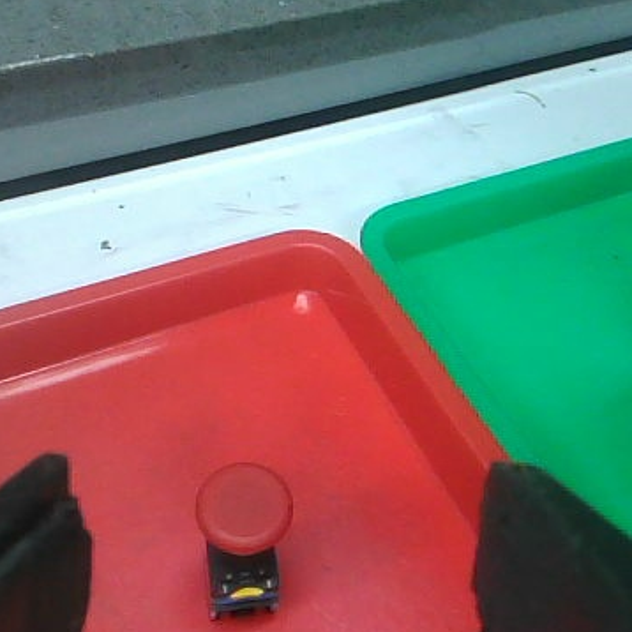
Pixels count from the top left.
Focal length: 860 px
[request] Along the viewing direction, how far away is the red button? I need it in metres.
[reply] 0.337 meters
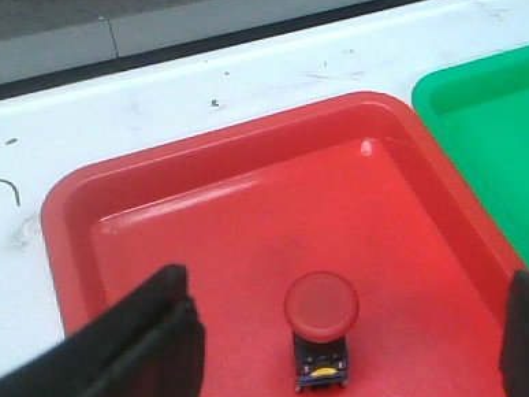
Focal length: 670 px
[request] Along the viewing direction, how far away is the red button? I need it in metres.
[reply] 0.340 meters
